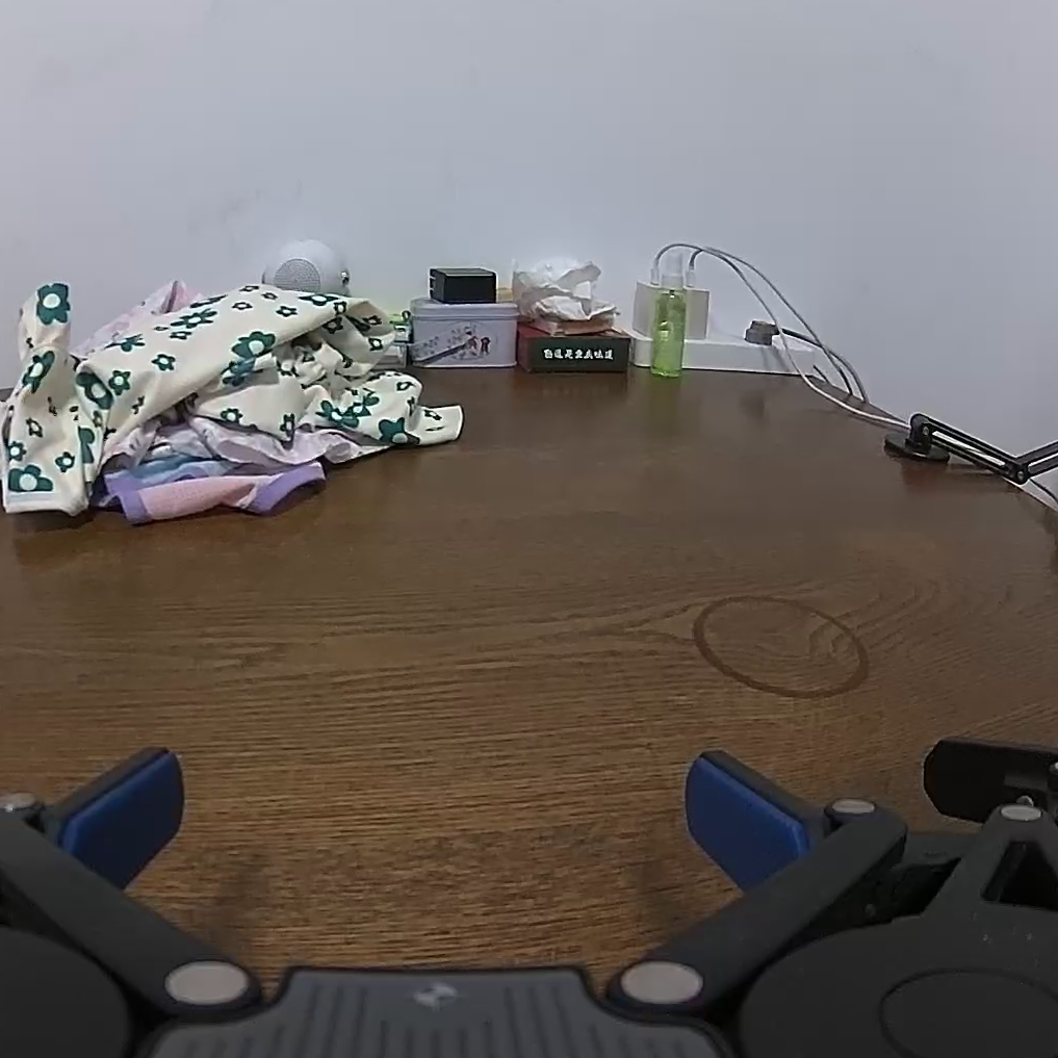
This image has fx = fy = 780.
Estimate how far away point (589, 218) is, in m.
0.753
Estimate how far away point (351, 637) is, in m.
0.308
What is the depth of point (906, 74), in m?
0.664
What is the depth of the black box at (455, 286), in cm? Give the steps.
Real size: about 6.5 cm
Opposite edges: (430, 286), (495, 286)
Size in the image = 495 - 430 = 65 px
Depth = focal length * real size / size in the image = 780 * 6.5 / 65 = 78.0 cm
